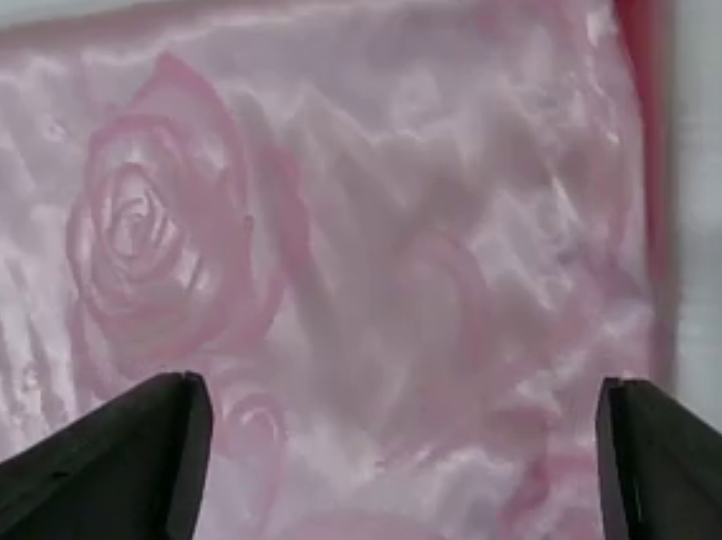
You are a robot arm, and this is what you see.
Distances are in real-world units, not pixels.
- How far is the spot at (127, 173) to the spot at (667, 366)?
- 196 millimeters.
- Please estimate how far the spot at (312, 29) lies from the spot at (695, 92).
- 121 millimeters.
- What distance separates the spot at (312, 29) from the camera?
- 310 millimeters.
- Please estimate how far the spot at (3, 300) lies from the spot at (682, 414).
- 320 millimeters.
